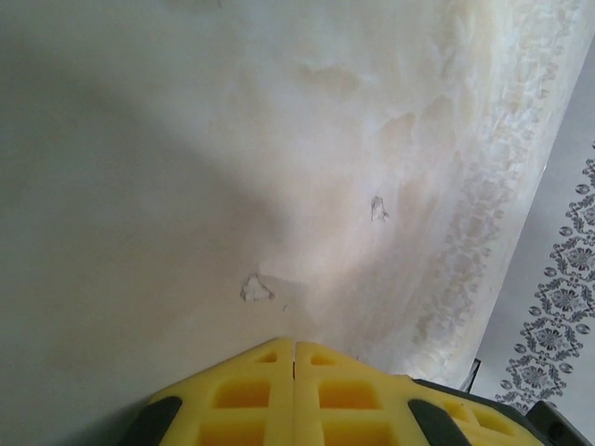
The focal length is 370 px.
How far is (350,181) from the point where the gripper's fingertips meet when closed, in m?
0.05

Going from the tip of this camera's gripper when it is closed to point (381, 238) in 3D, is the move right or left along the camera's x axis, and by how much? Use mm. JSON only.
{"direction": "right", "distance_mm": 29}

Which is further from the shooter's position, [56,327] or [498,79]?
[498,79]

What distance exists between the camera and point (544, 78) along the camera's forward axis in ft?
0.86

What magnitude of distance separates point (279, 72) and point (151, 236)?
0.117 feet

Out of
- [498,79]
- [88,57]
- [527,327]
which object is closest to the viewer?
[88,57]

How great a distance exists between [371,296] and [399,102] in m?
0.07

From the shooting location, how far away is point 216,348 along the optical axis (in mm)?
74

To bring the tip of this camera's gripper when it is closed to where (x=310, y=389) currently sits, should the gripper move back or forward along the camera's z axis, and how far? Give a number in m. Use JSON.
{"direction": "back", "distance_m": 0.027}

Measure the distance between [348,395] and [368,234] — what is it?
0.05 meters

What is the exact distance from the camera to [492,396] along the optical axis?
1.791 feet

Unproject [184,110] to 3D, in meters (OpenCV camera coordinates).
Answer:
(-0.015, -0.017, 0.053)

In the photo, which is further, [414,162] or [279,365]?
[414,162]

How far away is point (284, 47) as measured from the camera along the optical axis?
64 millimetres

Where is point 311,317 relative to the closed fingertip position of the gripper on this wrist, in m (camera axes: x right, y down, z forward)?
(0.005, -0.009, 0.007)

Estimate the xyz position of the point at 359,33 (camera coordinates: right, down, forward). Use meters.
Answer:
(0.015, -0.042, 0.079)

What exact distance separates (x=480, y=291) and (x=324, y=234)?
0.30 m

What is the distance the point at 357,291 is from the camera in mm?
119

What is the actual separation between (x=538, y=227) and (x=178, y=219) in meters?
0.58

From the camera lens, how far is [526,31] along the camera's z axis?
18.5 centimetres

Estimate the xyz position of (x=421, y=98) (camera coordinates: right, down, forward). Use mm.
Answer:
(40, -39, 113)

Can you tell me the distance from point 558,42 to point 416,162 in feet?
0.76

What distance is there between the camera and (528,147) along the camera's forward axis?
0.30m

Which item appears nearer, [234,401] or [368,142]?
[234,401]

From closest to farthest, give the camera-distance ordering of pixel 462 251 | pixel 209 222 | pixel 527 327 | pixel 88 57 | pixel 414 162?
pixel 88 57 < pixel 209 222 < pixel 414 162 < pixel 462 251 < pixel 527 327

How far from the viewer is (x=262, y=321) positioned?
0.08 m

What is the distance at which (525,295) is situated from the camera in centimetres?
52.0
